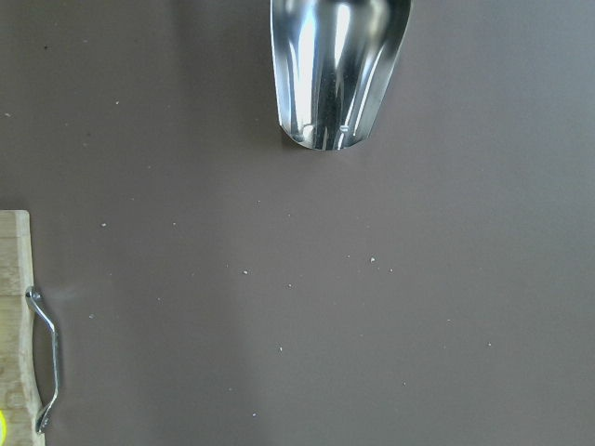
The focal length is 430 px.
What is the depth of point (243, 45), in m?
0.332
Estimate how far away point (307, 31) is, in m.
0.303
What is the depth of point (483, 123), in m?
0.339
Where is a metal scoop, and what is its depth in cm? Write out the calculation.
Pixel: (336, 48)
Edge pixels: (274, 75), (390, 75)
Size in pixels = 390 − 274 = 116 px
Real size ≈ 8.4 cm
Distance = focal length × real size / size in pixels = 430 × 8.4 / 116 = 31.1 cm
